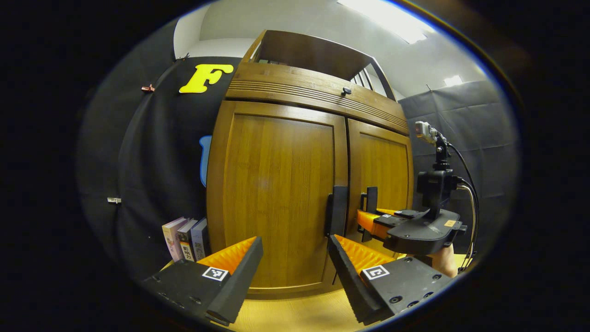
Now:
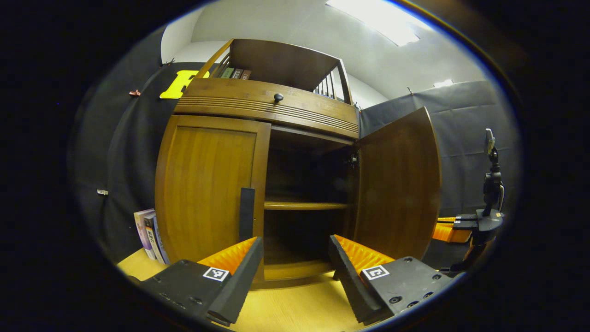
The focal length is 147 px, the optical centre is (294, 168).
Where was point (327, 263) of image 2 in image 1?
hidden
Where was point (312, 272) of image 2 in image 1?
hidden
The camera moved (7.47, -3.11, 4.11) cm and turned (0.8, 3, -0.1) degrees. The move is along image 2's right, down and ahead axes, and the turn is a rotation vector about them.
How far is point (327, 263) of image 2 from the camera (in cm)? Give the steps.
In image 1: hidden, so can't triangulate
Depth ≈ 45.2 cm
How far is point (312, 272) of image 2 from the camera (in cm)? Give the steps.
In image 1: hidden, so can't triangulate
Depth ≈ 38.7 cm
